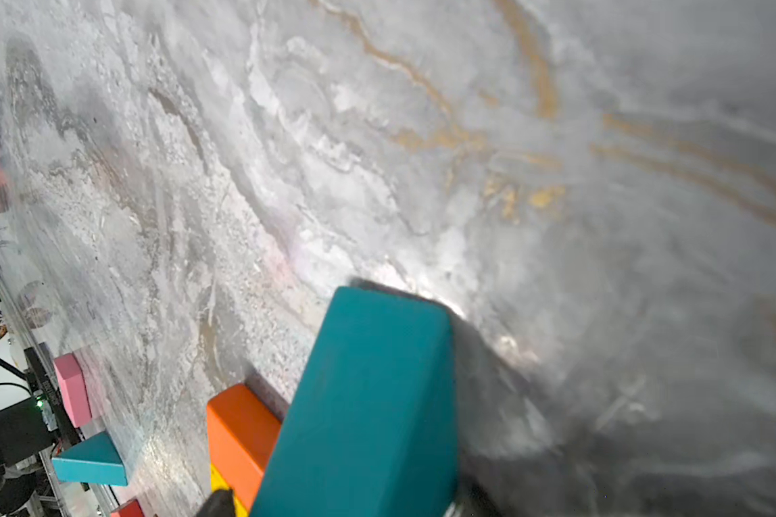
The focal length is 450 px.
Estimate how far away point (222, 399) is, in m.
0.15
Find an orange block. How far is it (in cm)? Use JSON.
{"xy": [242, 422], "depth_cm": 14.1}
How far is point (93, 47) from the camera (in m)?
0.16
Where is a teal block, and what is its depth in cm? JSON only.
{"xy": [359, 480], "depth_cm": 8.0}
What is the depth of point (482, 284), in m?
0.07
